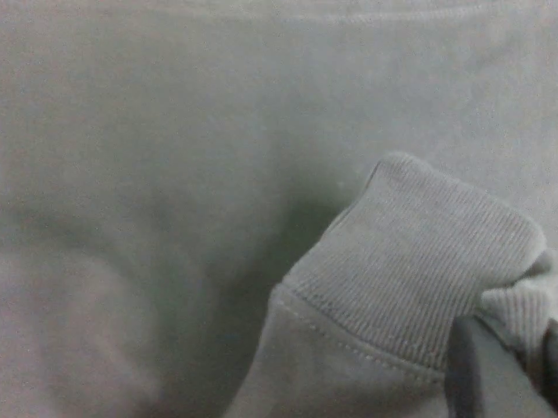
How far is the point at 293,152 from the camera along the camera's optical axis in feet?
0.749

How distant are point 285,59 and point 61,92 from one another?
0.096 metres

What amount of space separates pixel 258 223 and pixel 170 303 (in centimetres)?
4.7

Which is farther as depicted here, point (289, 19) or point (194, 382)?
point (289, 19)

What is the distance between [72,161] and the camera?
219 mm

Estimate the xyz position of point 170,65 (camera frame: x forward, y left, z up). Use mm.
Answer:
(234, 47, 62)

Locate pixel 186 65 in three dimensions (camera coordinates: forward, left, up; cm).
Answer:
(23.5, 4.0, 6.3)

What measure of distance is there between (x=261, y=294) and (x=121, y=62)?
11.6 cm

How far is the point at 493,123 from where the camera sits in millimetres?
240

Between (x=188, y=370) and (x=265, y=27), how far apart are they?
153 mm

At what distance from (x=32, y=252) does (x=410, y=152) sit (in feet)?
0.526

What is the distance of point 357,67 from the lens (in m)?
0.242

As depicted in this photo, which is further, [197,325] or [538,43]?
[538,43]

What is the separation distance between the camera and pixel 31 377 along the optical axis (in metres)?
0.196

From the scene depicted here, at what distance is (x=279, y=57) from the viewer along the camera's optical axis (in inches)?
9.44

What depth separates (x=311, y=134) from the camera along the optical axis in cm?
23.1

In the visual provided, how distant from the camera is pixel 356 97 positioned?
0.780ft

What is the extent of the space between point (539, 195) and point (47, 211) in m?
0.210

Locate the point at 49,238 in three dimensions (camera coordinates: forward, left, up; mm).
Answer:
(210, 88, -12)

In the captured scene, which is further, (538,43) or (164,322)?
(538,43)

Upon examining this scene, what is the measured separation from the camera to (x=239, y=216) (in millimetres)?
219
